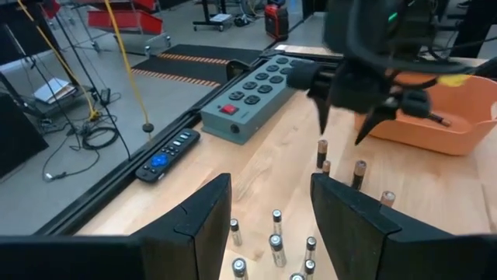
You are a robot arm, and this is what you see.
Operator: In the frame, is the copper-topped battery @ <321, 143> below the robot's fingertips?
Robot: No.
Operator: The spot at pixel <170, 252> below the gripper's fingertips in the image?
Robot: Yes.
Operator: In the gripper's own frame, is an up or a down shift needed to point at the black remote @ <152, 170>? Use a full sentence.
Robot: To aim directly at the black remote @ <152, 170>, the end effector must shift, in its own frame, down.
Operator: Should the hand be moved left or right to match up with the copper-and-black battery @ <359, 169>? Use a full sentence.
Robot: The lateral correction needed for the copper-and-black battery @ <359, 169> is to the right.
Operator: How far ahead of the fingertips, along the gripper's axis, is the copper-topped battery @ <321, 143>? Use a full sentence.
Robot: Looking down the gripper's axis, the fingertips are behind the copper-topped battery @ <321, 143> by 29.5 centimetres.
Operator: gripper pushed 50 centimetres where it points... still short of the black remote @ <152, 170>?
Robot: no
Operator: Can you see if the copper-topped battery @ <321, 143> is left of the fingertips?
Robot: no
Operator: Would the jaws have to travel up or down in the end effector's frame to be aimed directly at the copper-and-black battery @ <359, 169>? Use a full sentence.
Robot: To aim directly at the copper-and-black battery @ <359, 169>, the end effector must shift, in its own frame, down.
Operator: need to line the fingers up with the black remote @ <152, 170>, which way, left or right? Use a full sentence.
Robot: From the hand's current position, the black remote @ <152, 170> is to the left.
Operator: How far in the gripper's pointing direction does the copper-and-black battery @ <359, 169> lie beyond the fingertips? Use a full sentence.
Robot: The fingertips would come level with the copper-and-black battery @ <359, 169> after a forward move of 23.4 centimetres.
